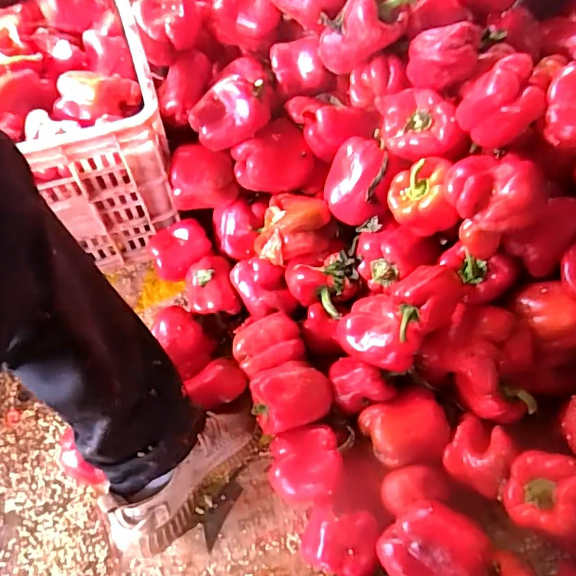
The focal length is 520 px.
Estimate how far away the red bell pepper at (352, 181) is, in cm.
71.2
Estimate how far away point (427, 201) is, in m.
0.612
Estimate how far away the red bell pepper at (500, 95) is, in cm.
57.2
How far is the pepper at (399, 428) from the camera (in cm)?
64.8
